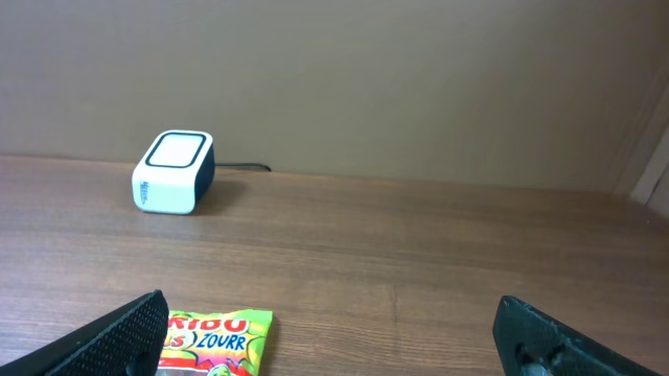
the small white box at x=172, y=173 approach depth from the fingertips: 0.36 meters.
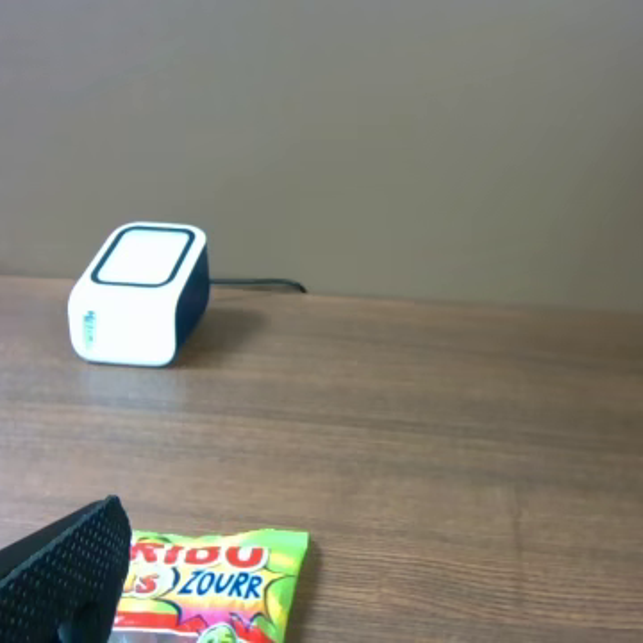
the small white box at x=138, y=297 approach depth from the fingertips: 0.36 meters.
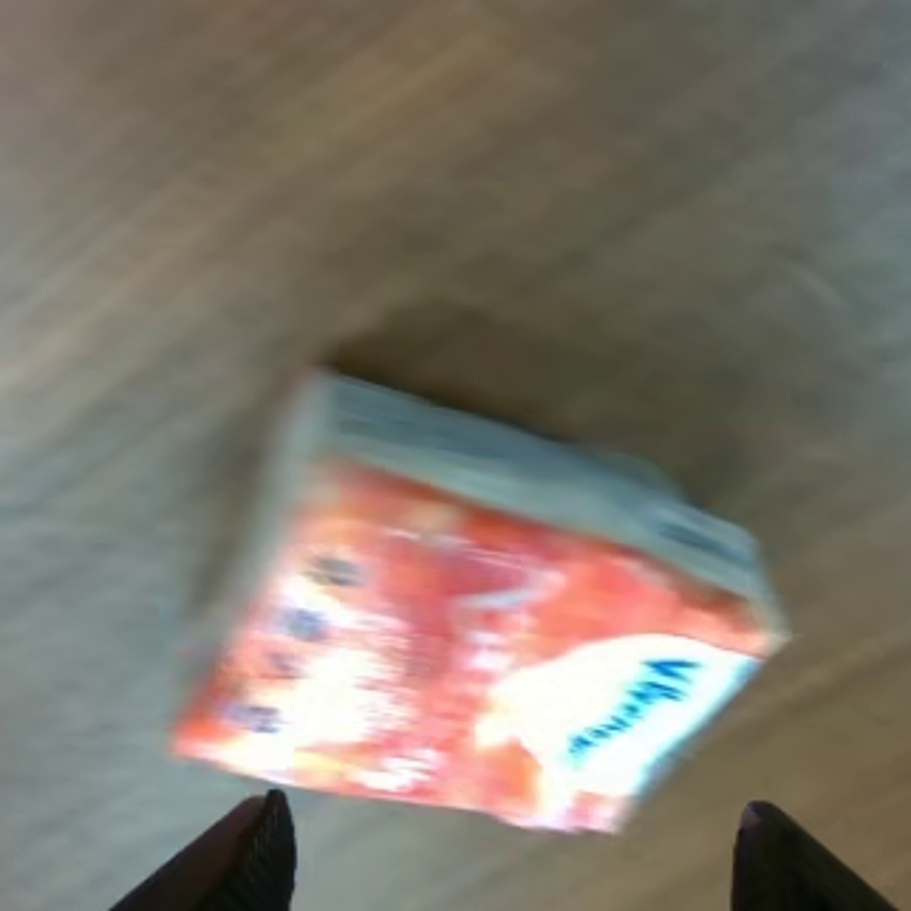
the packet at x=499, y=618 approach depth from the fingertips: 0.03 meters.
